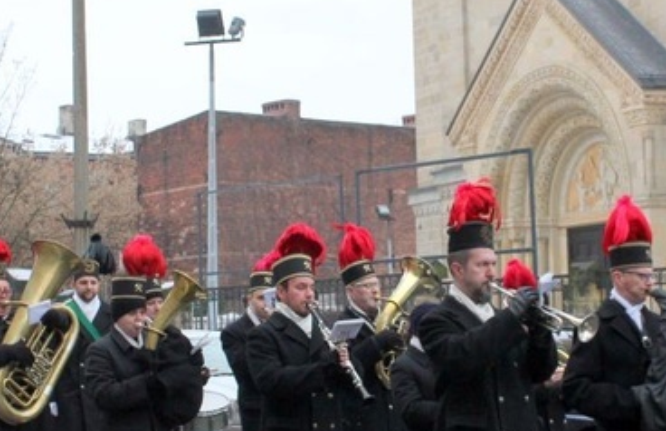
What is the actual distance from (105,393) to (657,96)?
752 inches

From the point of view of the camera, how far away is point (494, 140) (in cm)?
3088

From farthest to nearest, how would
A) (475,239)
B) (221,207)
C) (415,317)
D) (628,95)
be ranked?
(221,207)
(628,95)
(415,317)
(475,239)

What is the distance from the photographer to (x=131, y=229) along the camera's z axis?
57.8 m

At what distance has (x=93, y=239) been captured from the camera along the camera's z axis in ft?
49.4

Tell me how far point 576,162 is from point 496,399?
22580 mm

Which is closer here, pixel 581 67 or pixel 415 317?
pixel 415 317

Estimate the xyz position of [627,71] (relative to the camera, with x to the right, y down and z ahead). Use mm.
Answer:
(4638, -2265, 27464)

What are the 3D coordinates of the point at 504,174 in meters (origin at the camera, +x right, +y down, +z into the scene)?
(3.08, -0.73, 31.23)

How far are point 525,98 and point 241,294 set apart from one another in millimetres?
6044

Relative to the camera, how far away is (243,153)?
6078cm

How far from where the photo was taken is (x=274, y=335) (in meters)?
8.98

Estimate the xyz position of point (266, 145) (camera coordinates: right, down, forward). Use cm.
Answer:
(-234, -246, 6146)

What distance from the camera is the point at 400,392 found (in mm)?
10297

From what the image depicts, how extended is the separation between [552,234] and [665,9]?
4.81 metres

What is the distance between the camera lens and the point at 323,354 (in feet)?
29.5

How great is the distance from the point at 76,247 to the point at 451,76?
13866 mm

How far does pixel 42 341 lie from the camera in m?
10.8

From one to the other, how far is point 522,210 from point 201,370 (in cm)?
2185

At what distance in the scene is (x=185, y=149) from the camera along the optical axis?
59.7 meters

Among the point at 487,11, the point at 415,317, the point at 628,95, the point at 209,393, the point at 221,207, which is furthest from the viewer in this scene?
the point at 221,207

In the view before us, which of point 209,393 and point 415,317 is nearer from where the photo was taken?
point 415,317

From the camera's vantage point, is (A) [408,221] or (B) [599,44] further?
(A) [408,221]
